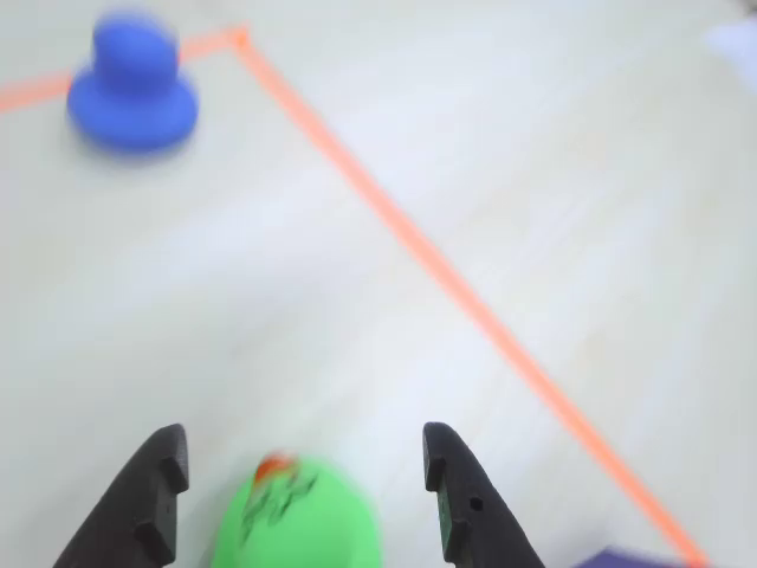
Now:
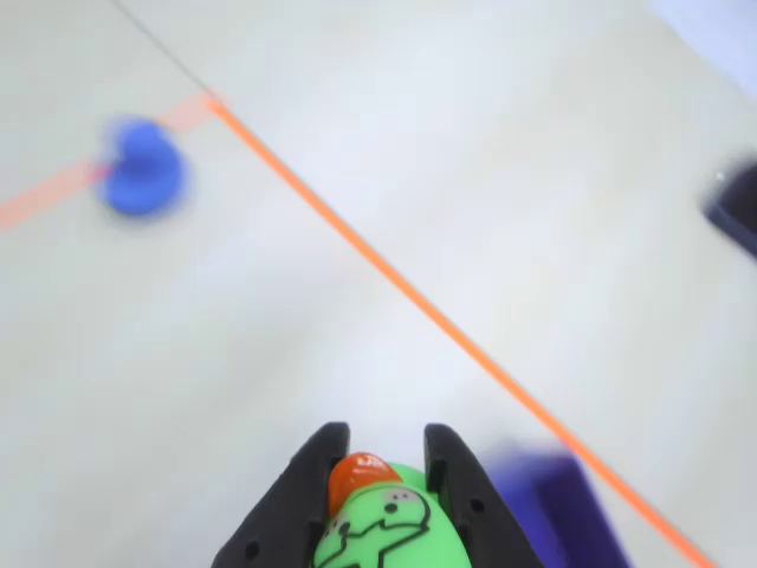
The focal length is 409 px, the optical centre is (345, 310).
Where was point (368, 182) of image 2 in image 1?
[442, 153]
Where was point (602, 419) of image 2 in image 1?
[702, 473]
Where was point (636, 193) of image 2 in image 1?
[730, 224]
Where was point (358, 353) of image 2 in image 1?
[413, 344]
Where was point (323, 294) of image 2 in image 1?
[376, 267]
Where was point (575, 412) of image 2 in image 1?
[673, 461]
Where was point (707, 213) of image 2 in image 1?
out of view
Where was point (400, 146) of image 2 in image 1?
[481, 121]
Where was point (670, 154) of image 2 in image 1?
out of view
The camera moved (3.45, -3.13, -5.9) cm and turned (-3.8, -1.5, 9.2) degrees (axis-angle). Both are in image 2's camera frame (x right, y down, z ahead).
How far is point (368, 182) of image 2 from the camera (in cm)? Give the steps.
In image 1: (442, 153)
Lens distortion: small
Without the rotation = (442, 153) rotated by (3.8, 1.5, -9.2) degrees = (427, 105)
Parallax in y = 105 - 182 = -77 px
Pixels from centre = 105 - 310 = -205 px
Depth = (focal length × move down - pixels from centre × move ahead) / parallax = (409 × (-3.13) - (-205) × (-5.9)) / (-77) = (-1280.17 - 1209.5) / (-77) = -2489.67 / (-77) = 32.3 cm
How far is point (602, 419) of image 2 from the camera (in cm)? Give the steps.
In image 1: (702, 473)
Lens distortion: small
Without the rotation = (702, 473) rotated by (3.8, 1.5, -9.2) degrees = (734, 386)
Parallax in x = 734 - 602 = 132 px
Pixels from centre = 734 - 345 = 389 px
Depth = (focal length × move right - pixels from centre × move ahead) / parallax = (409 × 3.45 - 389 × (-5.9)) / 132 = (1411.05 - (-2295.1)) / 132 = 3706.15 / 132 = 28.1 cm
